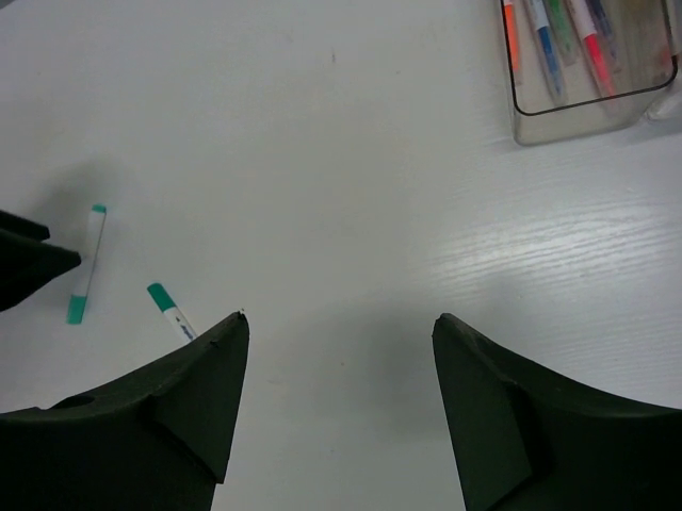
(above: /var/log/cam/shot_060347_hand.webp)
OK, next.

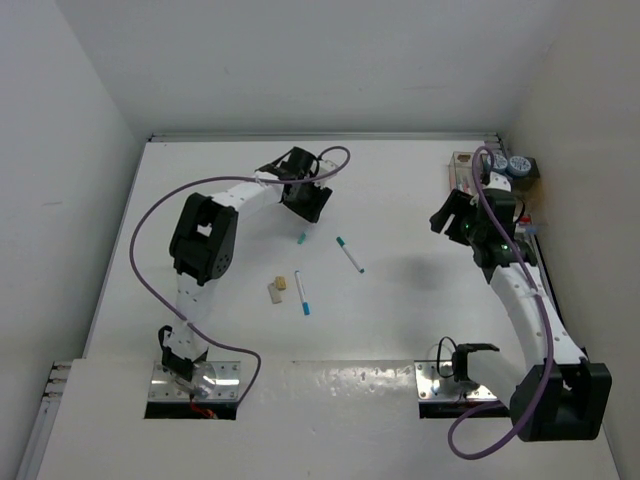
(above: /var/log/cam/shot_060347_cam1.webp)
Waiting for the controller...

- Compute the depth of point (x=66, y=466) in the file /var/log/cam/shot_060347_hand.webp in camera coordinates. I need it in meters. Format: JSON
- {"estimate_m": 0.053}
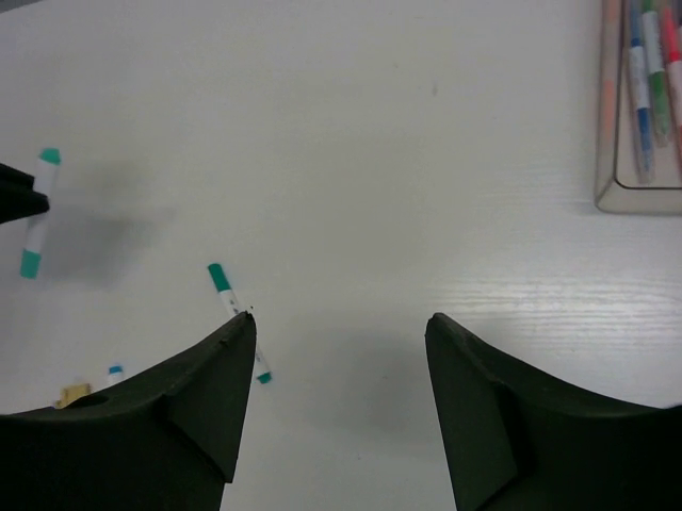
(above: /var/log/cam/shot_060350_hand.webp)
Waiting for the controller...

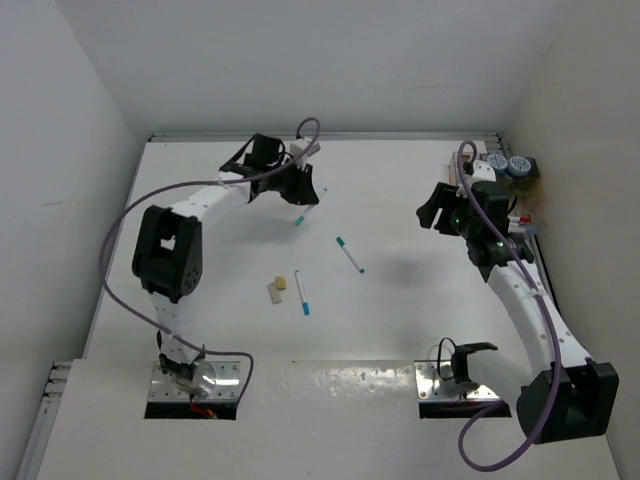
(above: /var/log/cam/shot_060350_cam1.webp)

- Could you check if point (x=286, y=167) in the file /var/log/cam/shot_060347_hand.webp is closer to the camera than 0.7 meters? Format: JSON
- {"estimate": true}
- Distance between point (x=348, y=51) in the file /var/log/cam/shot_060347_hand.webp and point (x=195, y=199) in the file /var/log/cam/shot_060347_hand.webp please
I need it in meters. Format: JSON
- {"estimate_m": 0.184}
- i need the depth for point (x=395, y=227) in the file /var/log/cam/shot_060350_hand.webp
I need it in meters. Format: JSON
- {"estimate_m": 0.355}
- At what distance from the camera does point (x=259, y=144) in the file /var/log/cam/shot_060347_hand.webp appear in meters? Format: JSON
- {"estimate_m": 0.360}
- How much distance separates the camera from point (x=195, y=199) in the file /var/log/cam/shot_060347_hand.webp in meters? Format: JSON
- {"estimate_m": 0.379}
